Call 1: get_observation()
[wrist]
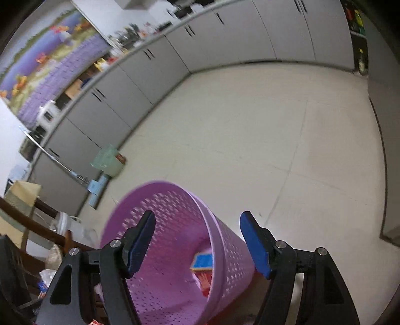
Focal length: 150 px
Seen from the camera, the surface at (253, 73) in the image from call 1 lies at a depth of 111 centimetres.
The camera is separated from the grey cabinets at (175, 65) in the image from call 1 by 163 centimetres.
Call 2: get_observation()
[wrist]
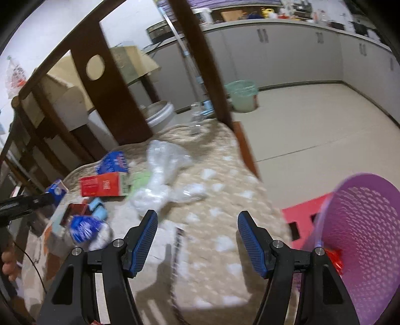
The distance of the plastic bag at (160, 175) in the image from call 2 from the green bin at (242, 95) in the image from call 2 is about 107 centimetres.
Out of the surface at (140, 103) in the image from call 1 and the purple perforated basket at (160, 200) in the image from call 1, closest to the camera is the purple perforated basket at (160, 200) in the image from call 1.
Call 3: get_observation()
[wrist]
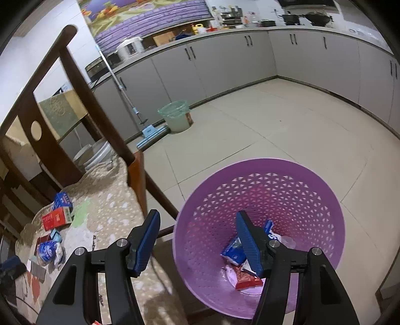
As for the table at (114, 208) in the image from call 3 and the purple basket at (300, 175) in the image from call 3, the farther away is the table.
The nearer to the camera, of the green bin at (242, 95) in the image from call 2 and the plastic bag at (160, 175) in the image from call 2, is the plastic bag.
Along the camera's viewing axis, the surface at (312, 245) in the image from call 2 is 11 centimetres out.
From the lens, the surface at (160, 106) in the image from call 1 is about 161 centimetres away.
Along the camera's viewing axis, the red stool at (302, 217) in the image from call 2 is 34 centimetres out.
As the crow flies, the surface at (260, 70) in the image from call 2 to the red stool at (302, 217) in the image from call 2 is 141 centimetres.
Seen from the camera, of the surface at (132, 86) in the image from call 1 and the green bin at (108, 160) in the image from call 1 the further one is the surface at (132, 86) in the image from call 1.
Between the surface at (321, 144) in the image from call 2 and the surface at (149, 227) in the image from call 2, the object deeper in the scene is the surface at (321, 144) in the image from call 2.
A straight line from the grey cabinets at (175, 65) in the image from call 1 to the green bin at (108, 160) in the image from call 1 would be 146 centimetres long.
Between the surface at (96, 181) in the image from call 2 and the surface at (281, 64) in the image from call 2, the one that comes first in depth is the surface at (96, 181) in the image from call 2.
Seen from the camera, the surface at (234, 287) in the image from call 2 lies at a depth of 10 centimetres.
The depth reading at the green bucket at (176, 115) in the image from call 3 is 116 centimetres.
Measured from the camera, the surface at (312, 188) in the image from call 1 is 46 centimetres away.
